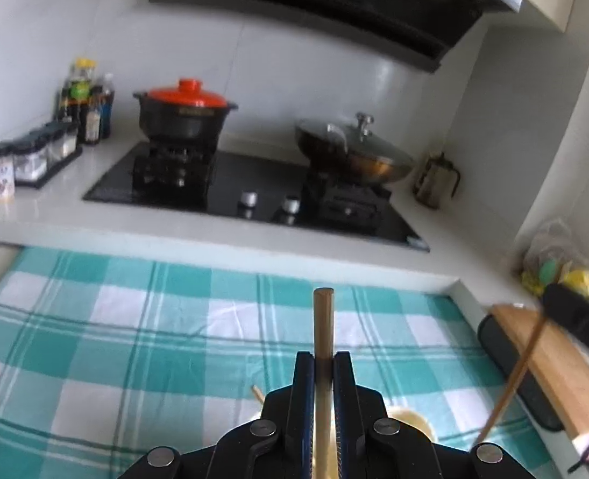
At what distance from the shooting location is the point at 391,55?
0.88 m

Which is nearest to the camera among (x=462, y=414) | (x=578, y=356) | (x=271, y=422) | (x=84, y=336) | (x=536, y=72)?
(x=271, y=422)

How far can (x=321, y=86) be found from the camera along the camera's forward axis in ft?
3.19

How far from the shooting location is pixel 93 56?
0.78 meters

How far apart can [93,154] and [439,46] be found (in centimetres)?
102.8

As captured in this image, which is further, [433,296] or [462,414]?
[433,296]

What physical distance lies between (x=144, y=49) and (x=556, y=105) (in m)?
1.17

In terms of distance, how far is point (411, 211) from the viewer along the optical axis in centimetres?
97.0

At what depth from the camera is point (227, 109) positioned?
716 millimetres

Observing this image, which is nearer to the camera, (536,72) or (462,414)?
(462,414)

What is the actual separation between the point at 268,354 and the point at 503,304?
0.52m

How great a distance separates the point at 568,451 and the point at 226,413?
19.98 inches

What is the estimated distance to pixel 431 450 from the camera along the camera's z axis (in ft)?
0.21

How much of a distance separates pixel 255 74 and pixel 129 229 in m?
0.66

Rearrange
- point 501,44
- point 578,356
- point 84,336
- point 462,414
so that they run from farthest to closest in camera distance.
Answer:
point 501,44
point 578,356
point 462,414
point 84,336

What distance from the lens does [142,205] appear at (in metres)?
0.58

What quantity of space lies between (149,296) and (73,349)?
0.484 ft

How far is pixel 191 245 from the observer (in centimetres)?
52.6

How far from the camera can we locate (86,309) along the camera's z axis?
406 mm

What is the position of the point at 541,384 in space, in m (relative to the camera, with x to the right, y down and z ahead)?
(0.404, 0.226, 0.393)

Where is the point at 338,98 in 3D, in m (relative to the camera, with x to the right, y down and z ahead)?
(0.133, -0.457, 0.998)

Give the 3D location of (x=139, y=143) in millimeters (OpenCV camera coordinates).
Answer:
(-458, -291, 878)

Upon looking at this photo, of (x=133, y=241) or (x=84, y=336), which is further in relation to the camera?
(x=133, y=241)
